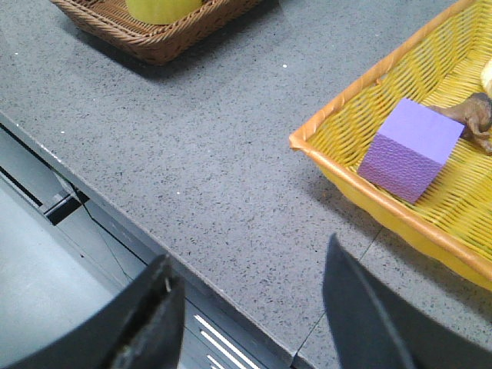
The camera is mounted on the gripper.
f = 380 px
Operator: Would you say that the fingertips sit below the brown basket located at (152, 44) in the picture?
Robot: yes
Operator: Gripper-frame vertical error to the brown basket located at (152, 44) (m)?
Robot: up: 0.059 m
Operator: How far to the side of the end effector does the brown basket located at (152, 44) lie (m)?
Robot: left: 0.110 m
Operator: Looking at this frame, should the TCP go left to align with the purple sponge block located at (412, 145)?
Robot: no
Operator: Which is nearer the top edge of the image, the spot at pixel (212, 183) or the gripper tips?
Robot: the spot at pixel (212, 183)
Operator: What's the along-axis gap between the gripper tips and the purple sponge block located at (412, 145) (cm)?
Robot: 21.1 cm
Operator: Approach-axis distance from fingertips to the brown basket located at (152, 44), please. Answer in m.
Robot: 0.362 m
